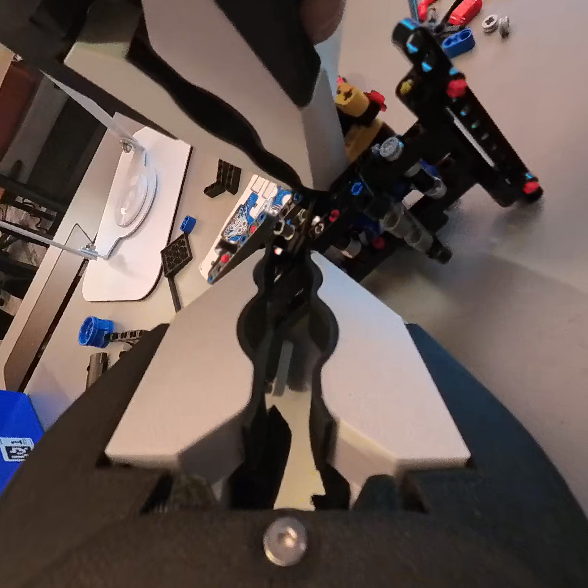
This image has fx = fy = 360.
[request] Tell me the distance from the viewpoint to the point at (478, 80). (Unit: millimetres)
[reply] around 191 millimetres
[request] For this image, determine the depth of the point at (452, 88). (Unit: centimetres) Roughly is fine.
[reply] around 11 centimetres
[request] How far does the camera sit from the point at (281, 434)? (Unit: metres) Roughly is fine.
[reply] around 0.20 metres
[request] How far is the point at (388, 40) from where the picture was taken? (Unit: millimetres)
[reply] around 238 millimetres
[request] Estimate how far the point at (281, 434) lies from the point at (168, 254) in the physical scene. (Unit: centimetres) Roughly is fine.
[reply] around 20 centimetres
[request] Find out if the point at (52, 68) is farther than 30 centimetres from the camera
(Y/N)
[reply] N
